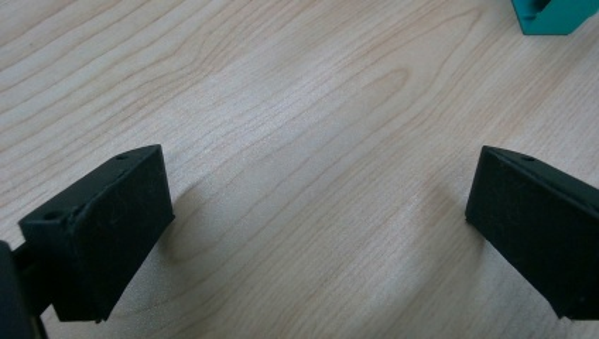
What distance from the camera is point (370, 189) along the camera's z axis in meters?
0.098

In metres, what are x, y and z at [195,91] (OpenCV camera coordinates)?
(-0.038, -0.029, 0.111)

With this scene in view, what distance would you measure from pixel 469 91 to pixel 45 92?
0.509 ft

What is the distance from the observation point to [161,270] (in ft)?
0.290

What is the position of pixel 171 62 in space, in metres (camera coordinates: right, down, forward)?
(-0.049, -0.041, 0.116)

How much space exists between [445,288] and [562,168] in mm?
59

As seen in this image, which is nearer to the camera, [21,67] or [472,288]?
[472,288]

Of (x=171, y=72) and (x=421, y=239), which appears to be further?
(x=171, y=72)

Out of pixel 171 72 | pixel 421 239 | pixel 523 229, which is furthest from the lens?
pixel 171 72

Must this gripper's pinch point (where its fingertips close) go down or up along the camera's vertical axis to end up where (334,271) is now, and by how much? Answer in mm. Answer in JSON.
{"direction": "down", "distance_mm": 34}

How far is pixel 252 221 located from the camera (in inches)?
3.71

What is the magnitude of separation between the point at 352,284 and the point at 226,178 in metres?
0.050

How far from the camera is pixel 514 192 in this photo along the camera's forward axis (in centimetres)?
6.9

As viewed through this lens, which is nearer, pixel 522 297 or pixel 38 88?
pixel 522 297

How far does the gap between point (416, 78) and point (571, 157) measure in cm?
5.8

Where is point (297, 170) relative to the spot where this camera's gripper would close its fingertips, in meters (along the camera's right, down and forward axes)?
(-0.005, 0.005, -0.007)

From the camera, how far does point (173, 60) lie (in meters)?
0.116

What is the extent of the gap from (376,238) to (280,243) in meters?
0.029

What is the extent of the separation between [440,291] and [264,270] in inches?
1.99

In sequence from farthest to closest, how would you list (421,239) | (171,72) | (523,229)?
(171,72) → (421,239) → (523,229)

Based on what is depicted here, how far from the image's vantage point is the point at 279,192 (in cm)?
9.7

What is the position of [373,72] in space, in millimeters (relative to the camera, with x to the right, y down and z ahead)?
(28, -37, 115)

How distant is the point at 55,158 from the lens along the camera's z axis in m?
0.101

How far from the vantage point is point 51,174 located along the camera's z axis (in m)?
0.099

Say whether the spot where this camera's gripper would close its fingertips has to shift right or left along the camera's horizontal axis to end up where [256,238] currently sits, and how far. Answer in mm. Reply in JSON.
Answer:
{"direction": "left", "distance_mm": 18}

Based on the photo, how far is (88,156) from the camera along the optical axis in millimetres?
101

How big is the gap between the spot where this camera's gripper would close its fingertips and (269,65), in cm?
3.9
